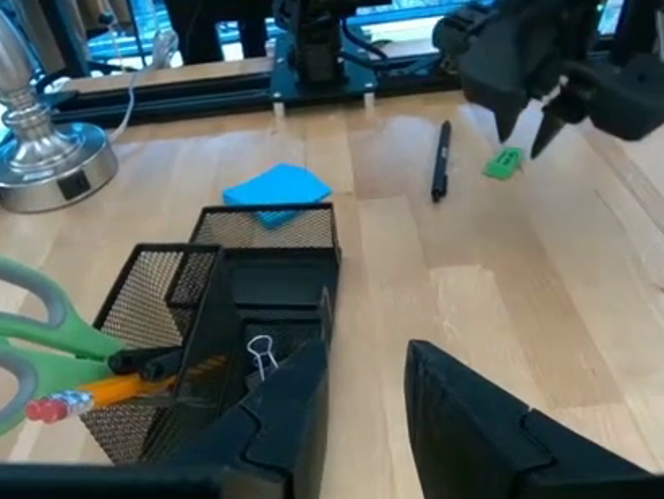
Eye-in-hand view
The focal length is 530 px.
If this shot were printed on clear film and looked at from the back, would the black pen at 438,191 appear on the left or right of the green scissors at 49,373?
left
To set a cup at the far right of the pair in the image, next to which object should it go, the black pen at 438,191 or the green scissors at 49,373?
the black pen
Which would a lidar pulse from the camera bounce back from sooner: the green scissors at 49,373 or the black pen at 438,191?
the green scissors
